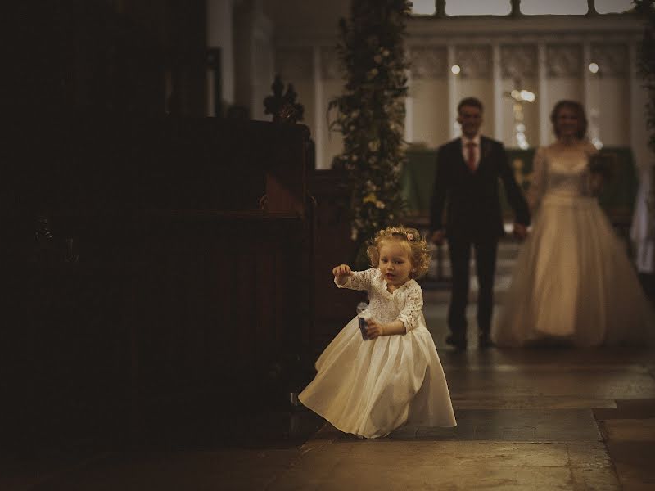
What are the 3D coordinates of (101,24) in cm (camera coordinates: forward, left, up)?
(1150, 222, 216)

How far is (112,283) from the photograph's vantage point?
4.56 meters

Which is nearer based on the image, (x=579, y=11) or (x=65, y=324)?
(x=65, y=324)

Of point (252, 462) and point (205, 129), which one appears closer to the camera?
point (252, 462)

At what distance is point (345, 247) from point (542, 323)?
1.58 meters

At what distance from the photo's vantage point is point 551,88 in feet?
62.9

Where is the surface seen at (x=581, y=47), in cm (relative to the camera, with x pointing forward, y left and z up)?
(1913, -414, 324)

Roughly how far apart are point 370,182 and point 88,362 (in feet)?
9.23

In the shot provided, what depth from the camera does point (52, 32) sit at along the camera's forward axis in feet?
30.4

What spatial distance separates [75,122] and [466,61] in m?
15.1

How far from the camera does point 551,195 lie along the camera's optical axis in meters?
8.76

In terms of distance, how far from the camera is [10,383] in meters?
4.56

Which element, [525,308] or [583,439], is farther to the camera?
[525,308]

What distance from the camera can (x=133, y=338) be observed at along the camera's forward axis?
4.55 meters

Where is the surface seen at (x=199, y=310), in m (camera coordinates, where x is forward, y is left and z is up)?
(5.06, 0.55, -0.28)

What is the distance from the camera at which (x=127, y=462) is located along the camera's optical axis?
4.24 meters

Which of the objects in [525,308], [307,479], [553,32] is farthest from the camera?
[553,32]

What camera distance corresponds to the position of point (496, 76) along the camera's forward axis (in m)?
19.1

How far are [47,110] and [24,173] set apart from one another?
11.4 inches

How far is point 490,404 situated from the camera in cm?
554

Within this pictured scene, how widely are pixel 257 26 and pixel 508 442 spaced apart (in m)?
14.5

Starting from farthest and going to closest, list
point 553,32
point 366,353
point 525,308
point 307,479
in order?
point 553,32 > point 525,308 > point 366,353 > point 307,479

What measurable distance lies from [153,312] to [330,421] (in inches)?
33.9
